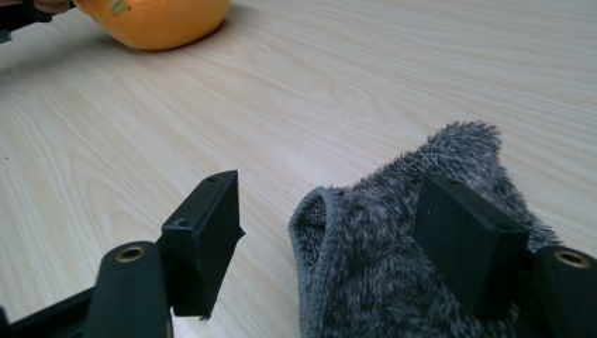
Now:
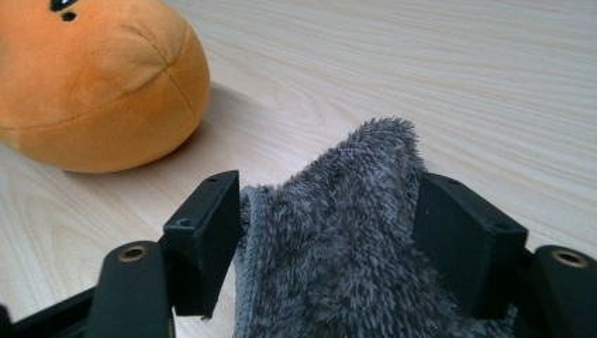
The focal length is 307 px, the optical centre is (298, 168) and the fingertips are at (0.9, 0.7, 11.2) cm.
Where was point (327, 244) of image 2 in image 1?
[406, 256]
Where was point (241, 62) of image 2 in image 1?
[294, 55]
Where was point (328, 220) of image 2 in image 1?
[402, 228]
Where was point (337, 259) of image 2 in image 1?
[426, 275]
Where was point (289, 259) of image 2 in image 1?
[361, 269]
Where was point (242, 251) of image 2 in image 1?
[308, 255]
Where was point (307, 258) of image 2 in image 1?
[382, 269]
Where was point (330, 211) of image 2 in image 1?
[403, 219]
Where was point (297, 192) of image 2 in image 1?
[370, 196]
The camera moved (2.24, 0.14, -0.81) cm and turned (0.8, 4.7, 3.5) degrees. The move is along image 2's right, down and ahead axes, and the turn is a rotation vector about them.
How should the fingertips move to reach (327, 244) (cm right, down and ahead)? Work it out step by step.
In image 1: (406, 256)
Lens distortion: small
Corrected for the turn = (406, 256) rotated by (-0.8, -4.7, -3.5) degrees = (384, 252)
Shift in x = 384 - 327 = 57 px
Pixels from centre = 384 - 298 = 86 px
Depth = (focal length * move right - pixels from centre * move ahead) / shift = (307 * 2.24 - 86 * (-0.81)) / 57 = (687.68 - (-69.66)) / 57 = 757.34 / 57 = 13.3 cm
Right of the camera = (x - centre x) * depth / focal length = (327 - 298) * 13.3 / 307 = 1.3 cm
Down from the camera = (y - centre y) * depth / focal length = (244 - 168) * 13.3 / 307 = 3.3 cm
From the fingertips = (right, down, depth) - fingertips = (1.3, 3.3, 13.3) - (0.9, 0.7, 11.2) = (0.4, 2.6, 2.1) cm
Is that point where the fingertips would close? no
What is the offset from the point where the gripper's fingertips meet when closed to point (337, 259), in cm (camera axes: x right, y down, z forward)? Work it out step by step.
In image 1: (426, 275)
Lens distortion: small
Corrected for the turn = (426, 275) rotated by (-0.8, -4.7, -3.5) degrees = (404, 269)
Shift in x = 404 - 337 = 67 px
Pixels from centre = 404 - 298 = 106 px
Depth = (focal length * move right - pixels from centre * move ahead) / shift = (307 * 2.24 - 106 * (-0.81)) / 67 = (687.68 - (-85.86)) / 67 = 773.54 / 67 = 11.5 cm
Right of the camera = (x - centre x) * depth / focal length = (337 - 298) * 11.5 / 307 = 1.5 cm
Down from the camera = (y - centre y) * depth / focal length = (259 - 168) * 11.5 / 307 = 3.4 cm
From the fingertips = (right, down, depth) - fingertips = (1.5, 3.4, 11.5) - (0.9, 0.7, 11.2) = (0.6, 2.7, 0.3) cm
Is that point where the fingertips would close? no
